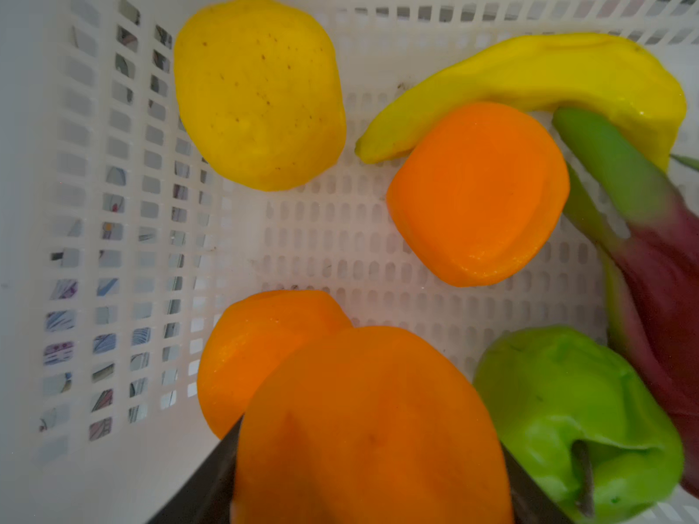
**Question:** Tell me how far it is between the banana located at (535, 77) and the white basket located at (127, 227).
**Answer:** 18.8 centimeters

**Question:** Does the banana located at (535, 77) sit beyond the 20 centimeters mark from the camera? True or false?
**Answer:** false

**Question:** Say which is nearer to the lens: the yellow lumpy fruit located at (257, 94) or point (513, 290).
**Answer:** the yellow lumpy fruit located at (257, 94)

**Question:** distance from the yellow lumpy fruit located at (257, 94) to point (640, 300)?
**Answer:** 16.7 centimeters

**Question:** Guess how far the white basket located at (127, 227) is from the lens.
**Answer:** 12.3 centimeters

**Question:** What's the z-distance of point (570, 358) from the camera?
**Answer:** 10.6 centimeters

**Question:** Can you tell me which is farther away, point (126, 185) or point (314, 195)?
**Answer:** point (314, 195)

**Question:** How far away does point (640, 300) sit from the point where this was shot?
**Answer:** 11.3 centimeters

